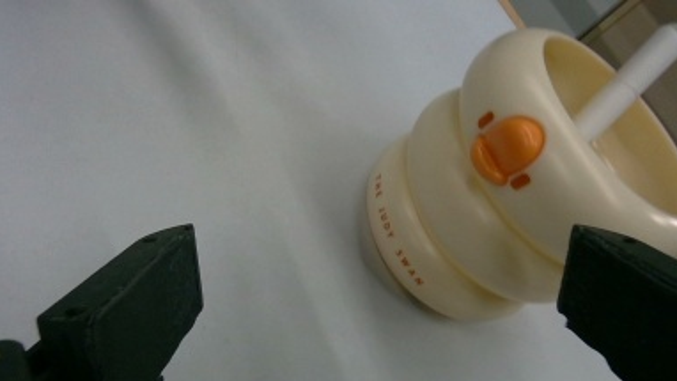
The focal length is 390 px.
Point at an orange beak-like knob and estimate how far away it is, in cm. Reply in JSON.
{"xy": [507, 147], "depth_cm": 11.4}
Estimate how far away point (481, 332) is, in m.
0.196
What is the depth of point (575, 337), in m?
0.231
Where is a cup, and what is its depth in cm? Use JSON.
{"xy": [463, 231], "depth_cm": 13.9}
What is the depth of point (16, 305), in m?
0.111
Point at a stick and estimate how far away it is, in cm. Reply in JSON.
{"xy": [630, 75], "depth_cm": 14.6}
